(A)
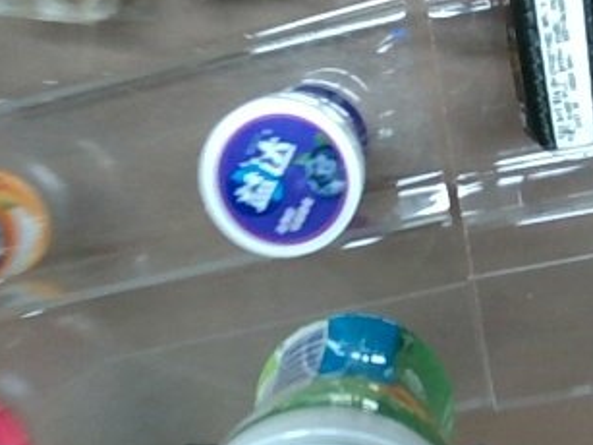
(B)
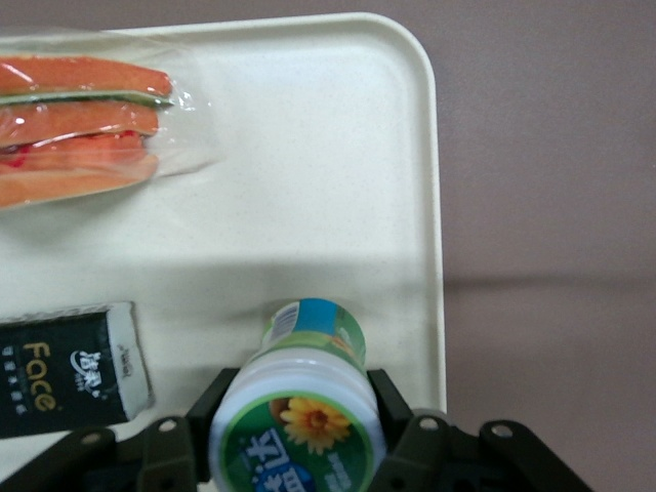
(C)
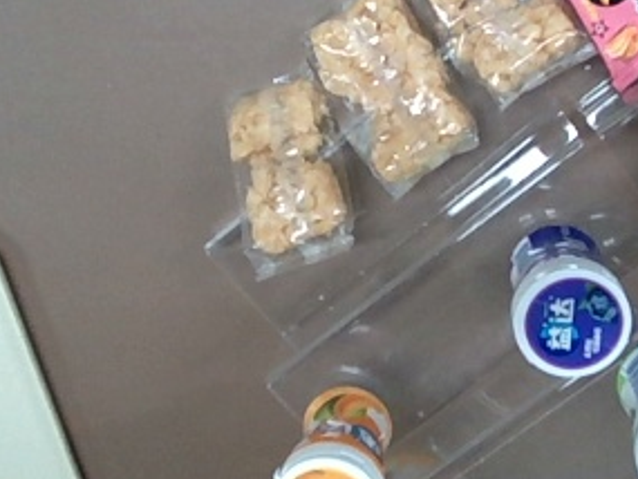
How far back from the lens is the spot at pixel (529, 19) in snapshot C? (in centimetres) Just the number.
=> 46.3
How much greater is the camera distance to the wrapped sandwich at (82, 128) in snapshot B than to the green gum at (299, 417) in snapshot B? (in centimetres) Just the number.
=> 3.0
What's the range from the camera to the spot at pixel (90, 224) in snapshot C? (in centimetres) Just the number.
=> 60.3
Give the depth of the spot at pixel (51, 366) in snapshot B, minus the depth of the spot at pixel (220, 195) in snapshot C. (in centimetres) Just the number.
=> -40.6
